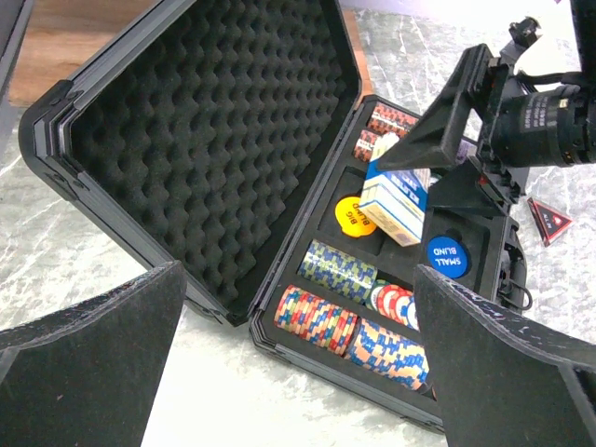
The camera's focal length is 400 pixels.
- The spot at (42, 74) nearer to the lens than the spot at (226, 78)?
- no
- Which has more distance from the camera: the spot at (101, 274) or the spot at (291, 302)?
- The spot at (101, 274) is more distant.
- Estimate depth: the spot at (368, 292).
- Estimated at 0.363 meters.
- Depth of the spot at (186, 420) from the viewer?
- I'd say 0.347 meters.
